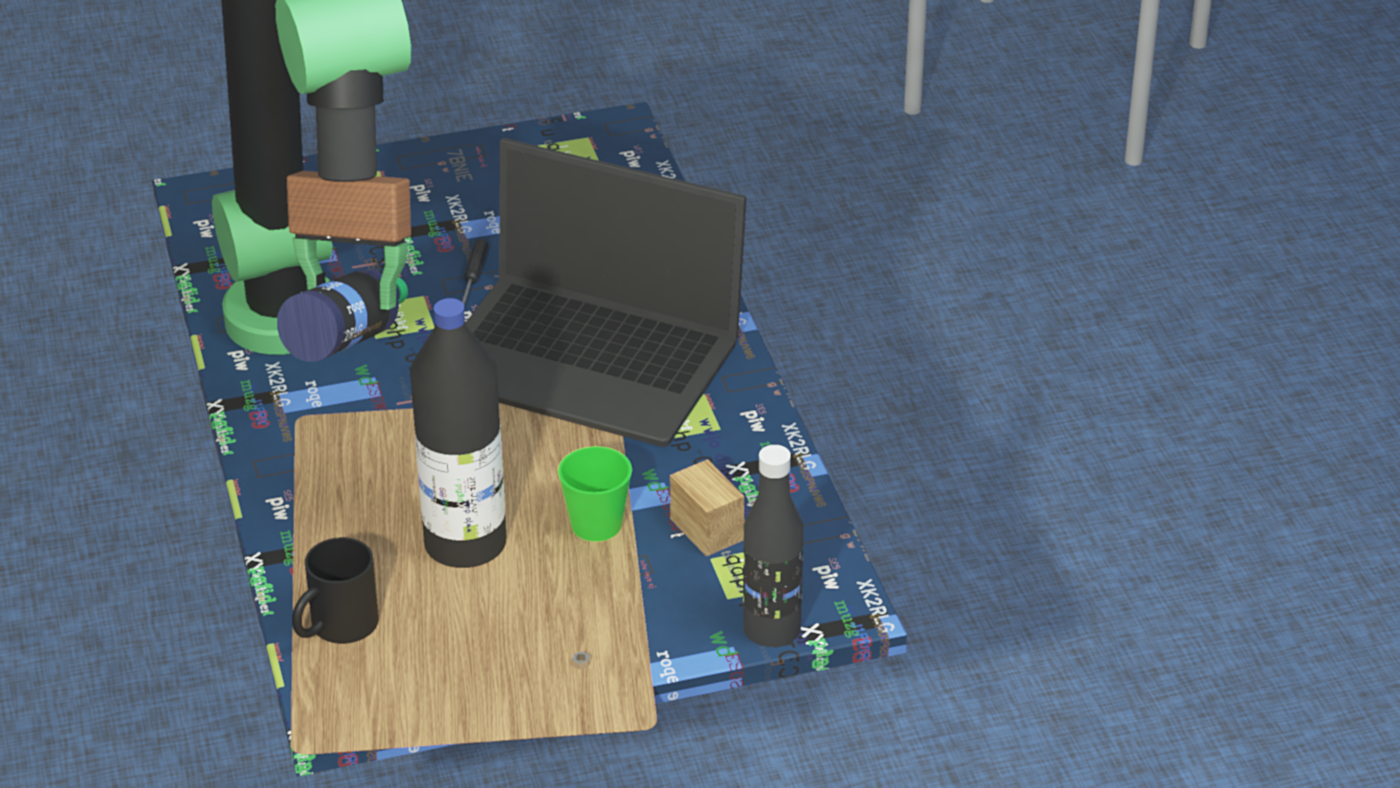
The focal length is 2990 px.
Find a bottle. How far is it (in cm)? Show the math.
Pixel: (773, 556)
Endpoints: (743, 545), (802, 546)
Apparent size = √((802 − 743)² + (546 − 545)²) = 59 px
Actual size ≈ 5.9 cm
Depth = focal length × actual size ÷ apparent size = 2990 × 5.9 ÷ 59 = 299.0 cm
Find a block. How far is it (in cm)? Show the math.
Pixel: (707, 507)
Endpoints: (683, 530), (730, 484)
Apparent size = √((730 − 683)² + (530 − 484)²) = 66 px
Actual size ≈ 7.3 cm
Depth = focal length × actual size ÷ apparent size = 2990 × 7.3 ÷ 66 = 330.7 cm
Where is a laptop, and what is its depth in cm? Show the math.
Pixel: (610, 292)
Endpoints: (575, 422), (635, 170)
Apparent size = √((635 − 575)² + (422 − 170)²) = 259 px
Actual size ≈ 29.7 cm
Depth = focal length × actual size ÷ apparent size = 2990 × 29.7 ÷ 259 = 342.9 cm
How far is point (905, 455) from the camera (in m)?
4.268
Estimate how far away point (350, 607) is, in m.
3.024
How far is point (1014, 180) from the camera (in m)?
4.798
